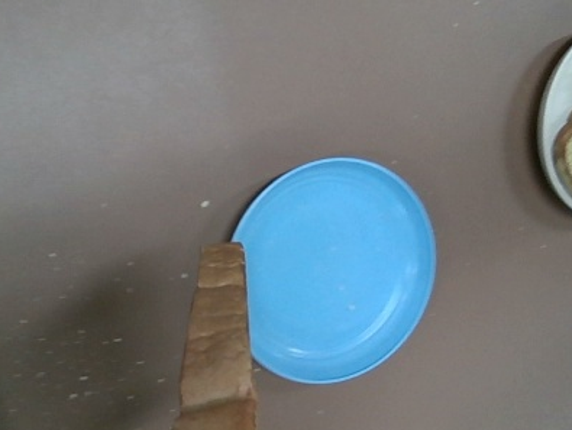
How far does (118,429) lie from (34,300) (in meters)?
0.131

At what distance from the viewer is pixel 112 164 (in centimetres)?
42.5

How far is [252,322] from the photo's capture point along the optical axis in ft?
1.553

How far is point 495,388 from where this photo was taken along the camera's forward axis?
0.599 meters

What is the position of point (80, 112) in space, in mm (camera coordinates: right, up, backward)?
(-152, 76, -413)

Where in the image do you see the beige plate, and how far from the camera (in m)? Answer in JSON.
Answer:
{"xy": [553, 157], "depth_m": 0.577}

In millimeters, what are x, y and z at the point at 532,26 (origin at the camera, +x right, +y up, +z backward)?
(231, 176, -553)

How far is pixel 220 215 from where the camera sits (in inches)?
18.21

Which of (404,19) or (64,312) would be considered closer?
(64,312)

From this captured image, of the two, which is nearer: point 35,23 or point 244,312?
point 244,312

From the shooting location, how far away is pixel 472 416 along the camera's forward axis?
592 millimetres

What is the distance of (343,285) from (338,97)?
6.47 inches

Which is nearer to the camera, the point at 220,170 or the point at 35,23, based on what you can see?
the point at 35,23

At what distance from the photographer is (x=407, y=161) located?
1.714ft

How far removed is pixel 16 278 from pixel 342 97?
0.301m

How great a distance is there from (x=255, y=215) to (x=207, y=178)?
0.048 m

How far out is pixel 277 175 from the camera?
0.476 metres

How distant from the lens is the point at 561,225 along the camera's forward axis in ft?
1.975
